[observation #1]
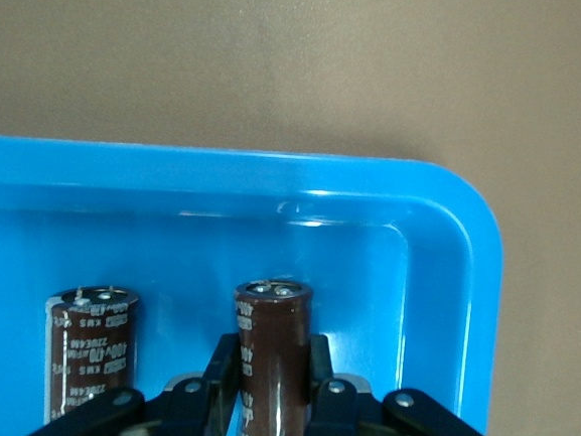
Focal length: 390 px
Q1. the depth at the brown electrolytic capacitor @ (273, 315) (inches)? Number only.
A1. 5

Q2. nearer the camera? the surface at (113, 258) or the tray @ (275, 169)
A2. tray @ (275, 169)

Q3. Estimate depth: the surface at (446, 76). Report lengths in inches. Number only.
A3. 6

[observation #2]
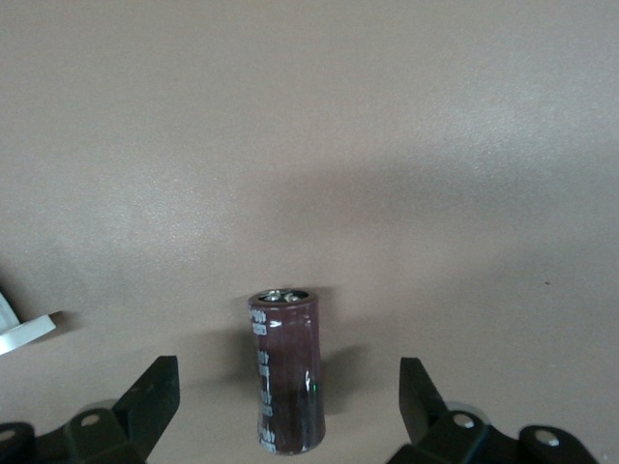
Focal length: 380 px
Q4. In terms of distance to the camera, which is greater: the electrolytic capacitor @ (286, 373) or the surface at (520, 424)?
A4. surface at (520, 424)

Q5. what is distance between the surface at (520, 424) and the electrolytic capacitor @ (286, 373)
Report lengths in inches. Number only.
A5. 5

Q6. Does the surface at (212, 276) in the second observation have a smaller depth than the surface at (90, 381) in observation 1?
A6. No.

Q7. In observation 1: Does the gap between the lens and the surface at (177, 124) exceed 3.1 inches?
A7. Yes.

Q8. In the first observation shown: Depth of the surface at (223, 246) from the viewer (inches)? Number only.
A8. 6

